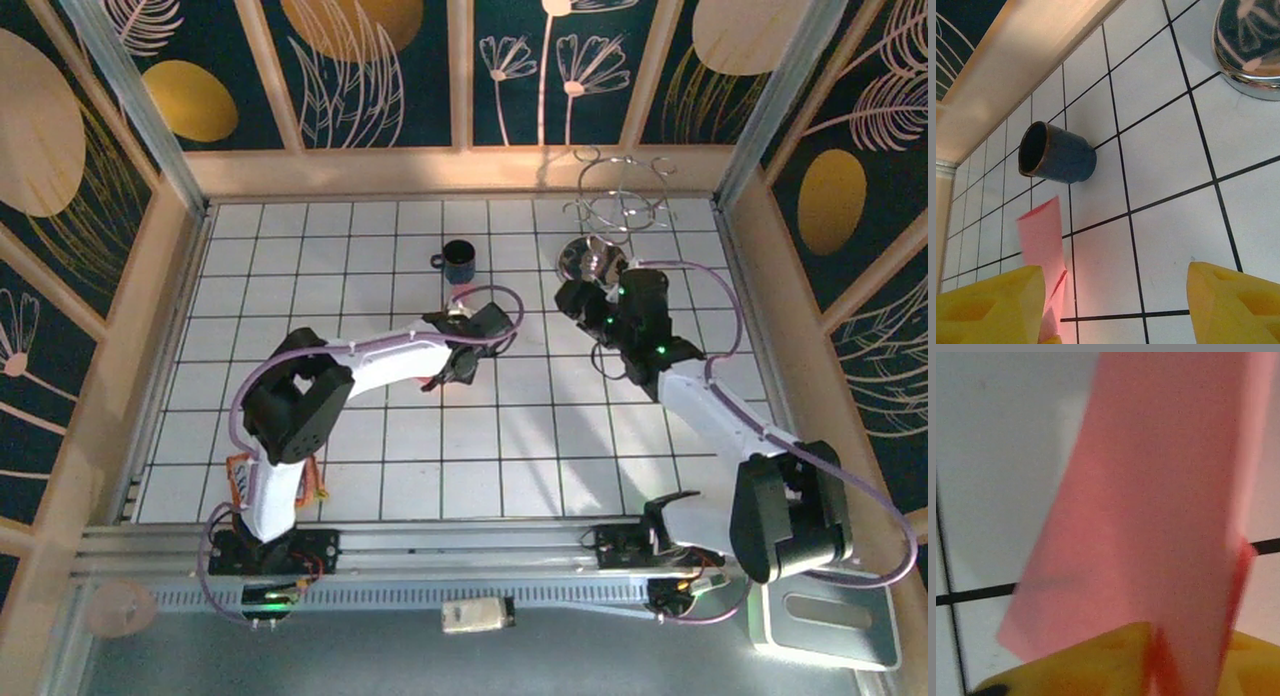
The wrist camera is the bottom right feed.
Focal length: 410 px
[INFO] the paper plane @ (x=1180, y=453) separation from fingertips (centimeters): 5
